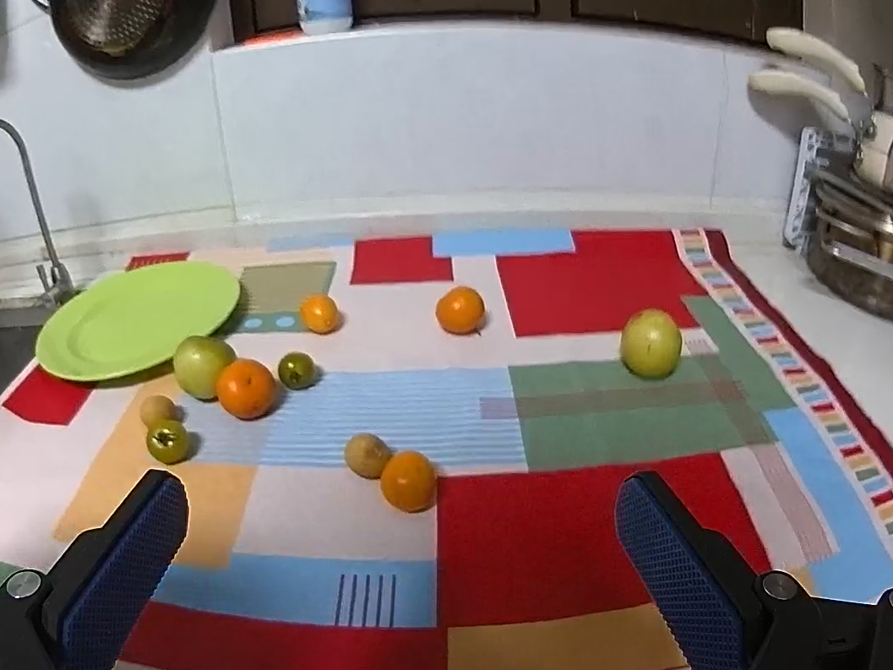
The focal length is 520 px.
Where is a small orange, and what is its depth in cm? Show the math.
Position in the image: (247, 386)
Endpoints: (221, 372), (271, 405)
Span in the image = √((271 − 221)² + (405 − 372)²) = 60 px
Physical span ≈ 4.2 cm
Depth = focal length × physical span ÷ span in the image = 520 × 4.2 ÷ 60 = 36.4 cm
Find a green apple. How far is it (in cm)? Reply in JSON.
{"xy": [199, 360], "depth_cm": 35.6}
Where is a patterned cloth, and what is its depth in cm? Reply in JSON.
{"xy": [331, 653], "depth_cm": 20.6}
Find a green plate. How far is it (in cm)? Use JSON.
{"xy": [129, 321], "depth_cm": 48.4}
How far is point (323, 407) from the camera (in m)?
0.364
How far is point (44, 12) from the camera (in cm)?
45.2
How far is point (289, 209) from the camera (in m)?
0.596
